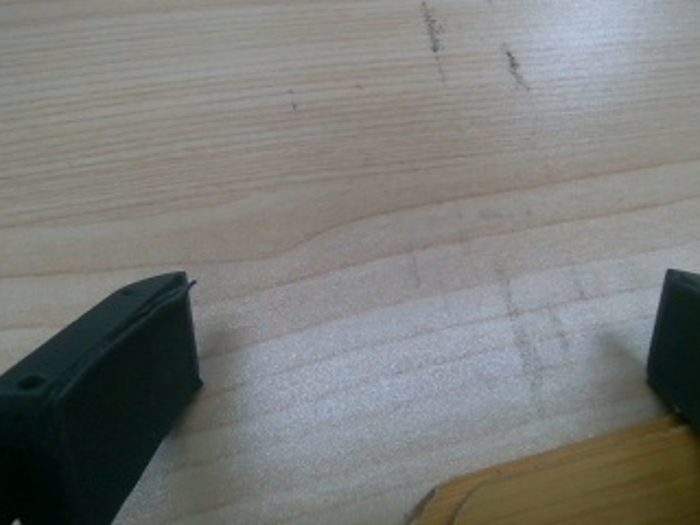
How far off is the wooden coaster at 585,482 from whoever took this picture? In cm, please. 8.1 cm.
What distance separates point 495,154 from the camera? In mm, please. 123 mm.
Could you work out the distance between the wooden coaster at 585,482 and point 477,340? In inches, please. 1.3 in.
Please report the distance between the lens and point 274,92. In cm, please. 13.6 cm.
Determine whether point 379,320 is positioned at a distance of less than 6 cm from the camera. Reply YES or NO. NO.
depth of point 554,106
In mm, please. 129 mm.
